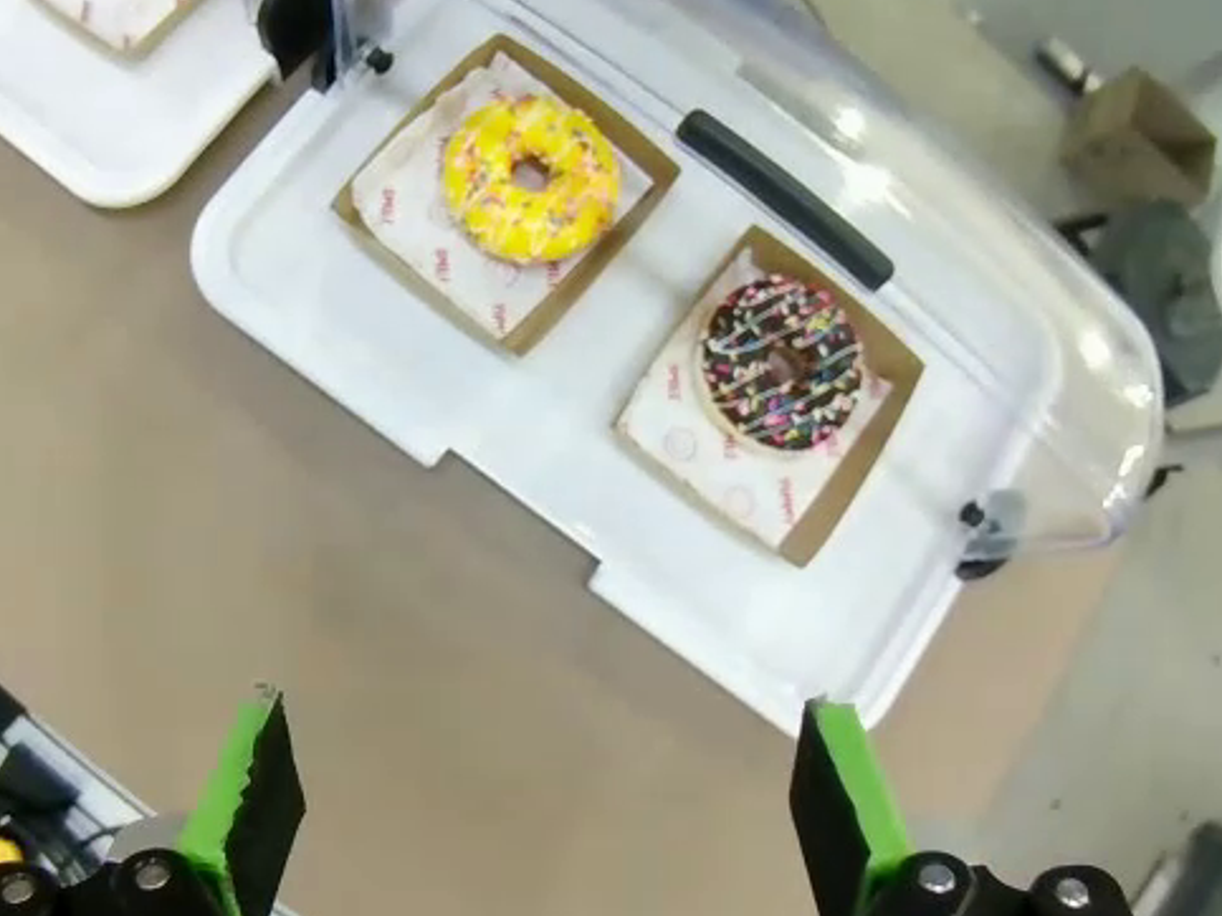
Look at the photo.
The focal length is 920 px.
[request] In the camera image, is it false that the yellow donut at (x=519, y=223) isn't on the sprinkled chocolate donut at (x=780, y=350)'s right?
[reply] no
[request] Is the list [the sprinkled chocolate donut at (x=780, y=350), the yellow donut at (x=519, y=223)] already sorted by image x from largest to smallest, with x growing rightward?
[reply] yes
